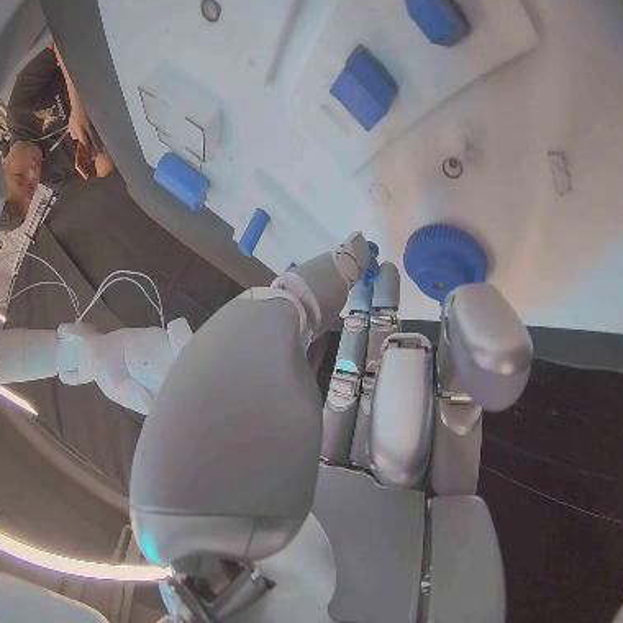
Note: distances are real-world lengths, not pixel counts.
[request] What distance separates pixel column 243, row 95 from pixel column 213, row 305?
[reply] about 117.0 centimeters
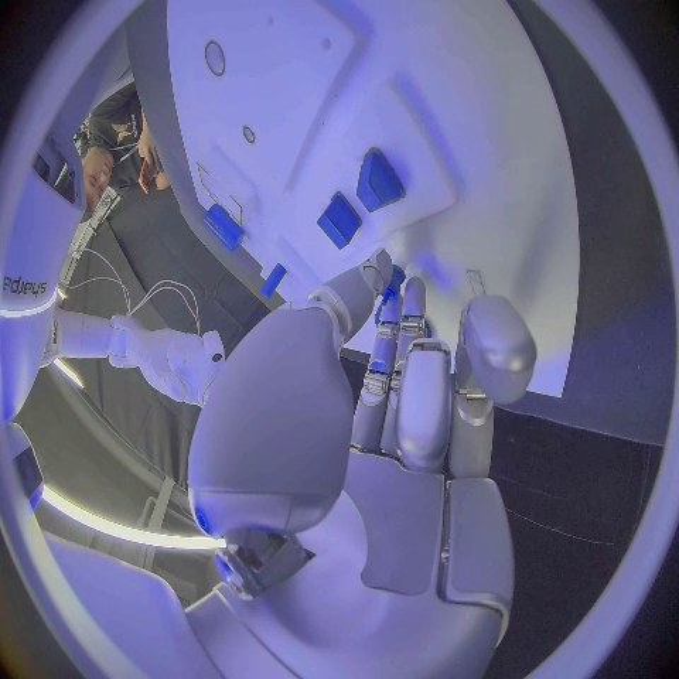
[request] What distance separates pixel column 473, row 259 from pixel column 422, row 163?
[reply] about 5.4 centimeters
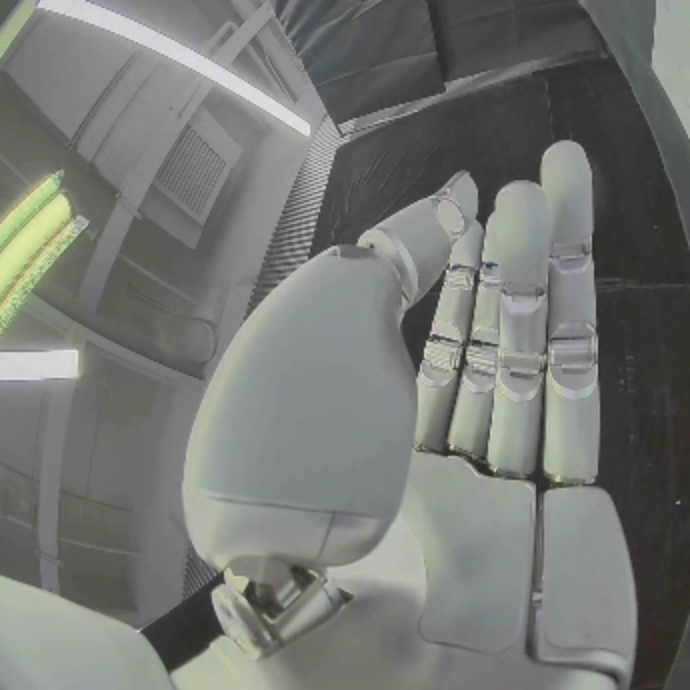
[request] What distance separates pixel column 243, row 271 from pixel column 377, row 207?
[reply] about 93.0 centimeters
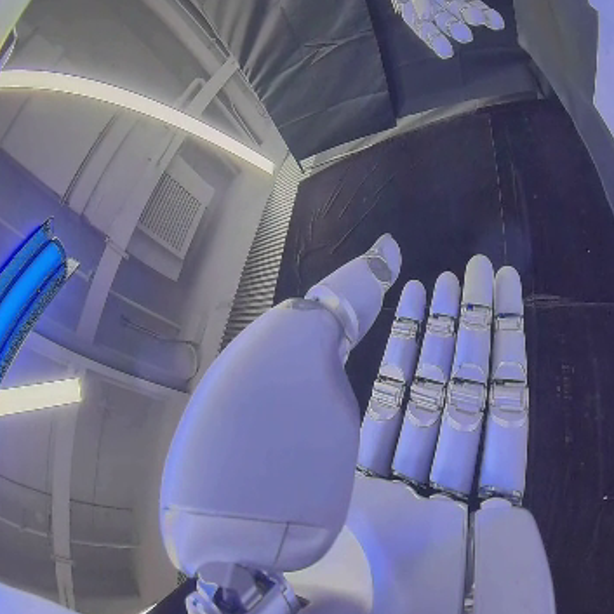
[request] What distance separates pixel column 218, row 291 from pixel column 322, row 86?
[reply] about 115.9 centimeters
